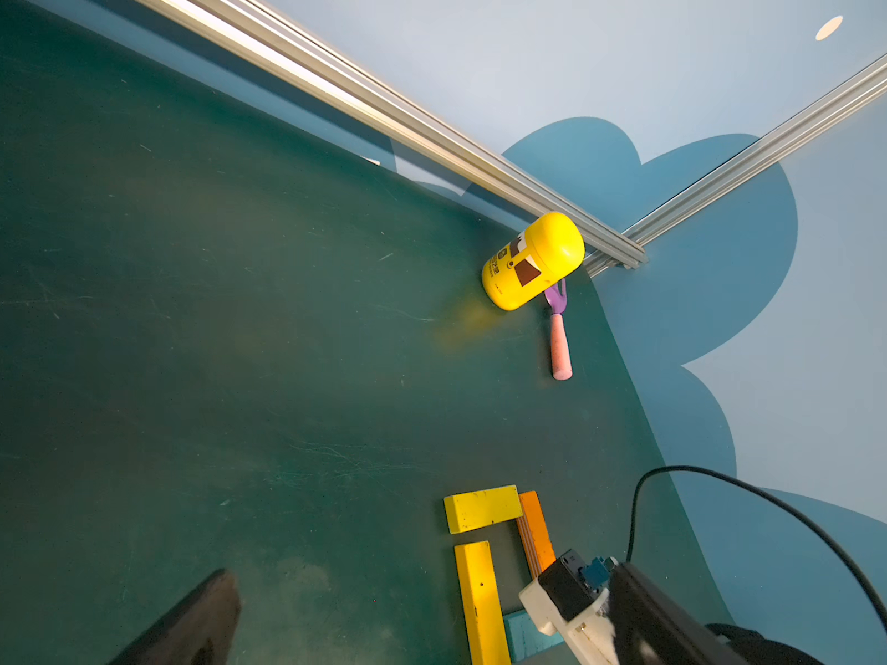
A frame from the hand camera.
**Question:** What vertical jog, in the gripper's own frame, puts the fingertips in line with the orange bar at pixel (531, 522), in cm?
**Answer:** 21.1 cm down

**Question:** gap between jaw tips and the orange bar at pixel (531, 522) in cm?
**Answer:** roughly 30.2 cm

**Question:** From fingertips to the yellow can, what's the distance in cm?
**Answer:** roughly 38.1 cm

